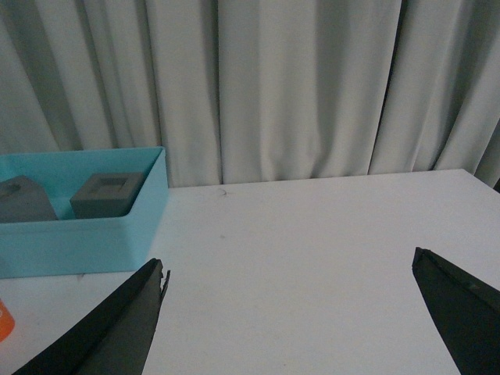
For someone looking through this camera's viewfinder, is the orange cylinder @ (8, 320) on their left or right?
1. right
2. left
2. left

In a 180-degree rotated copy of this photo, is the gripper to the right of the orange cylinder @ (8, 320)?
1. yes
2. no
2. no

